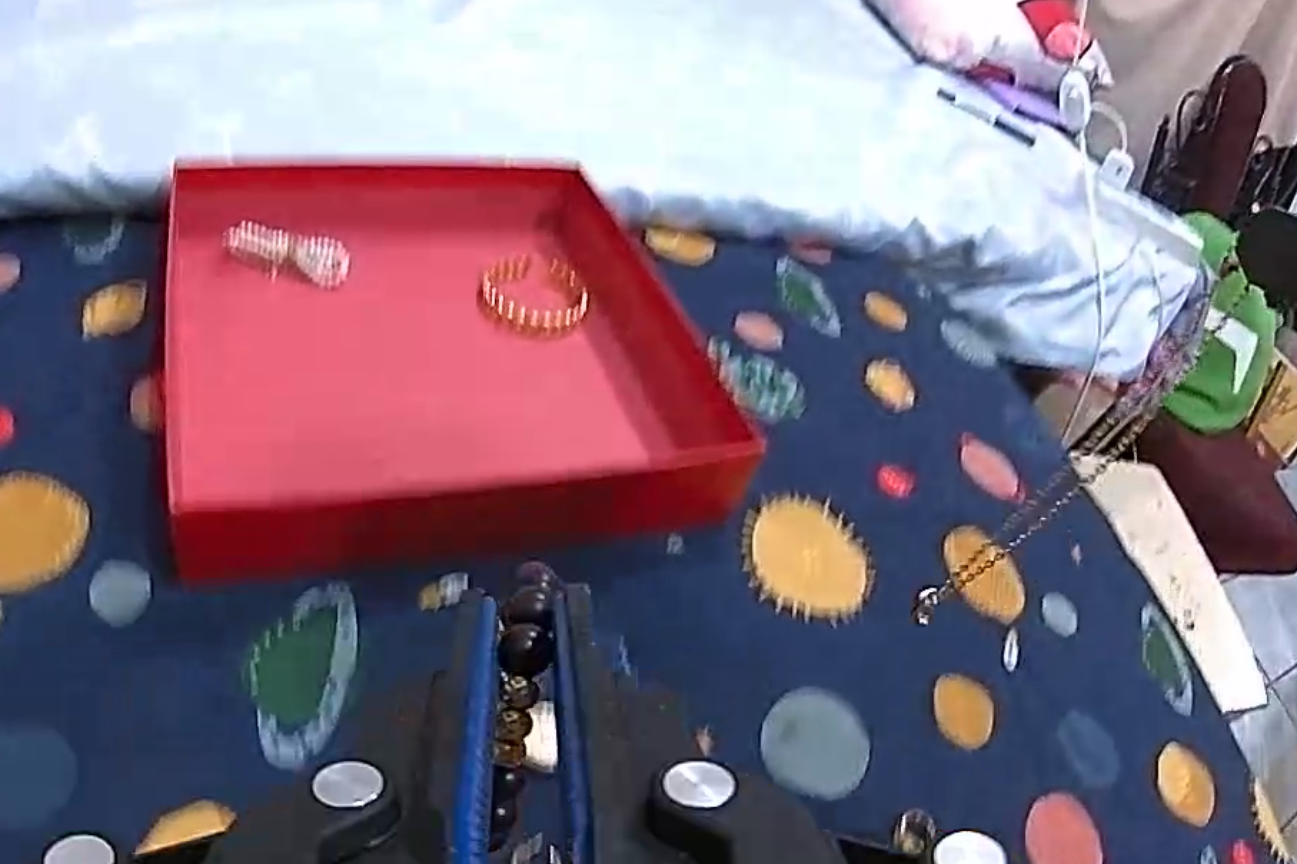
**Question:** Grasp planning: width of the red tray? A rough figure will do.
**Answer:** 256 millimeters

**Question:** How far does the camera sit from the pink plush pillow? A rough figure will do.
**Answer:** 991 millimeters

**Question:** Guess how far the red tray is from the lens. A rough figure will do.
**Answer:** 394 millimeters

